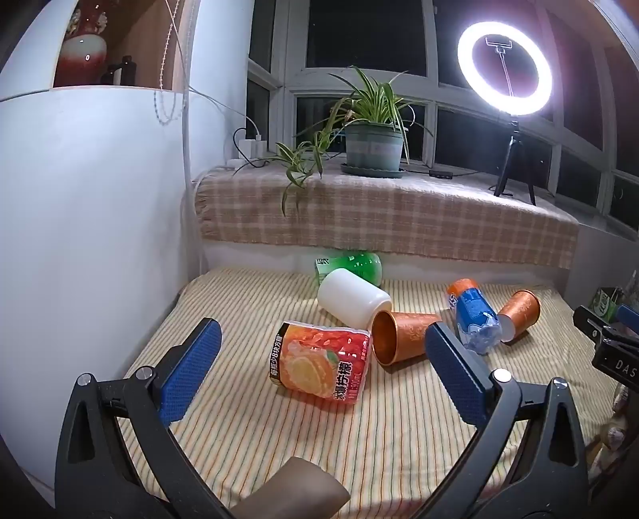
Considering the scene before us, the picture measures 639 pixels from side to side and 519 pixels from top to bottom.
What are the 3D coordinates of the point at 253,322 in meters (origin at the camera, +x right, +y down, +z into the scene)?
(-0.106, 0.111, 0.375)

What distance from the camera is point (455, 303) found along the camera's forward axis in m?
0.360

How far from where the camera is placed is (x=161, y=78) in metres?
0.301

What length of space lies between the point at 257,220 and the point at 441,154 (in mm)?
1030

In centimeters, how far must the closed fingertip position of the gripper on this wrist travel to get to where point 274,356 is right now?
13.5

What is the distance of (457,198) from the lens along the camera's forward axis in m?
0.409

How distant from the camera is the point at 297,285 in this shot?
1.561ft

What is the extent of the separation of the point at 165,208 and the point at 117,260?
0.153 m

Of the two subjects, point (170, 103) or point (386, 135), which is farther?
point (386, 135)

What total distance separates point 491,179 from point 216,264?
113.2 centimetres

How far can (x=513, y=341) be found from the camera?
1.008 feet

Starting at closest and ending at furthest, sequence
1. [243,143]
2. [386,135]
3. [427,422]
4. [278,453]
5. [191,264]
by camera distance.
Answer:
[278,453], [427,422], [386,135], [191,264], [243,143]

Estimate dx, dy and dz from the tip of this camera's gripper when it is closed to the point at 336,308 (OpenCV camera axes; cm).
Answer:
(2.5, 4.6, 22.7)

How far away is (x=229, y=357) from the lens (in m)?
0.304

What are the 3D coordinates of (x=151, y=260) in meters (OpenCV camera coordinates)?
(-0.316, 0.015, 0.386)

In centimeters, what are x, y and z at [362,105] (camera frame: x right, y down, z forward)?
(8.8, -30.8, 44.7)

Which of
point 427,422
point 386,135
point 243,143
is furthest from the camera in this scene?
point 243,143

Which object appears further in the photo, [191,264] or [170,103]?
[191,264]

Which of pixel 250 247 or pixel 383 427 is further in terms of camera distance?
pixel 250 247

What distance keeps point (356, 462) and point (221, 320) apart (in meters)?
0.294

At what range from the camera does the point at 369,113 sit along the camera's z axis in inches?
18.36

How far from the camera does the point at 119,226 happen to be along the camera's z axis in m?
0.297

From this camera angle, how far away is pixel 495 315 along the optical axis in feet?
0.934

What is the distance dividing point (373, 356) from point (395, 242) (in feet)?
0.760

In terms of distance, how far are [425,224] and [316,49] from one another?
108.1 centimetres

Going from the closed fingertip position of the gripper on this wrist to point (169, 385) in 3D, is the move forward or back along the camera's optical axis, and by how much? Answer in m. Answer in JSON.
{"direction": "back", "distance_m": 0.069}

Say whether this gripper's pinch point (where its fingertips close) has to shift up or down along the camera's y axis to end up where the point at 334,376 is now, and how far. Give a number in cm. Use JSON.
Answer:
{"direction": "down", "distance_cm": 8.4}
